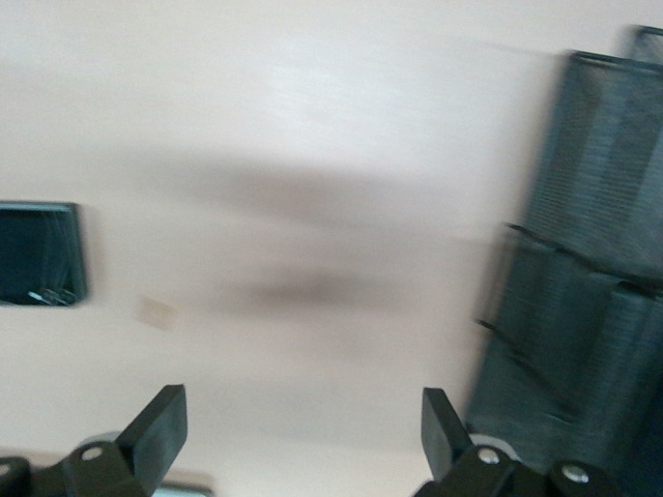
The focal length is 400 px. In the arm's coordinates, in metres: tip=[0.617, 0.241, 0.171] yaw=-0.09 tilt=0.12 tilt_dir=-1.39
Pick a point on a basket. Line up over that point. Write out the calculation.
Basket: at (589, 260)
Spot straight below the gripper: (311, 272)
Offset right in the picture: about 0.159 m
Offset up in the picture: about 0.036 m
Picture right, in the arm's axes = (cos(yaw), sin(yaw)) = (cos(-0.09), sin(-0.09)) = (0.996, -0.090)
Picture up, in the arm's axes = (-sin(yaw), cos(yaw)) = (0.090, 0.996)
Move = offset right * picture right + offset up * picture up = 0.159 * (0.996, -0.090) + 0.036 * (0.090, 0.996) = (0.162, 0.022) m
New position = tip + move = (0.617, 0.241) + (0.162, 0.022) = (0.779, 0.263) m
Length of the move = sqrt(0.162^2 + 0.022^2) = 0.163 m
Lined up to begin with (within 0.02 m)? 0.163 >= 0.02, so no
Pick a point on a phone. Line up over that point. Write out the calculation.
Phone: at (38, 254)
Spot straight below the gripper: (311, 272)
Offset right in the picture: about -0.217 m
Offset up in the picture: about 0.021 m
Picture right, in the arm's axes = (cos(yaw), sin(yaw)) = (cos(-0.09), sin(-0.09)) = (0.996, -0.090)
Picture up, in the arm's axes = (-sin(yaw), cos(yaw)) = (0.090, 0.996)
Move = offset right * picture right + offset up * picture up = -0.217 * (0.996, -0.090) + 0.021 * (0.090, 0.996) = (-0.214, 0.040) m
New position = tip + move = (0.617, 0.241) + (-0.214, 0.040) = (0.403, 0.281) m
Length of the move = sqrt((-0.214)^2 + 0.040^2) = 0.218 m
Lined up to begin with (within 0.02 m)? 0.218 >= 0.02, so no
